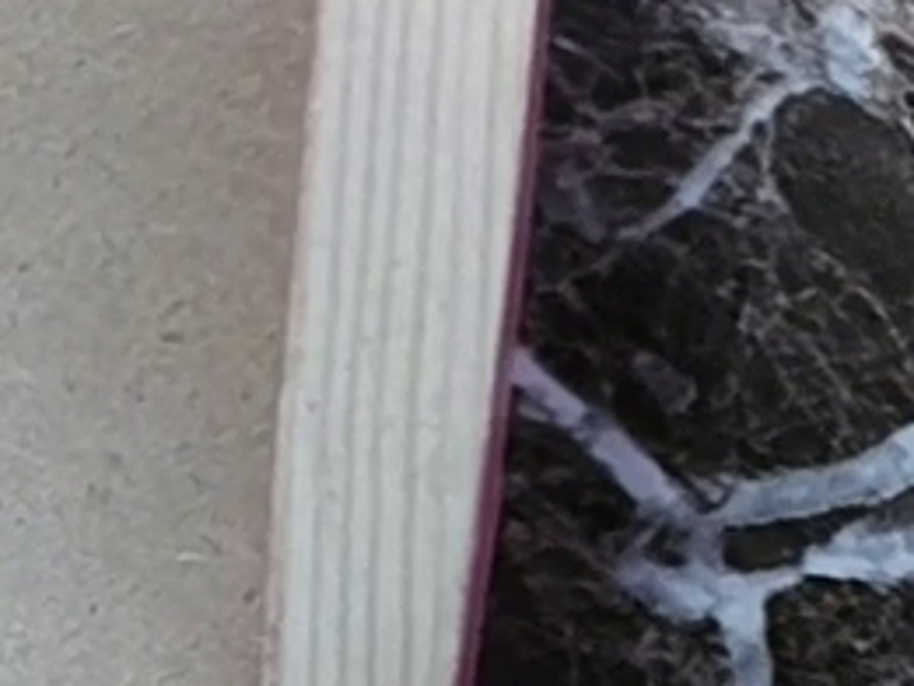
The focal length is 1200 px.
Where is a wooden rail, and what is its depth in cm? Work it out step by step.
Position in the image: (414, 190)
Edge pixels: (287, 317), (507, 338)
Apparent size = √((507 − 287)² + (338 − 317)²) = 221 px
Physical size ≈ 1.7 cm
Depth = focal length × physical size / apparent size = 1200 × 1.7 / 221 = 9.2 cm
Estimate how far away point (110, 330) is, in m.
0.097
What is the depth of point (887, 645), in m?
0.093
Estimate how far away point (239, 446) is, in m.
0.097
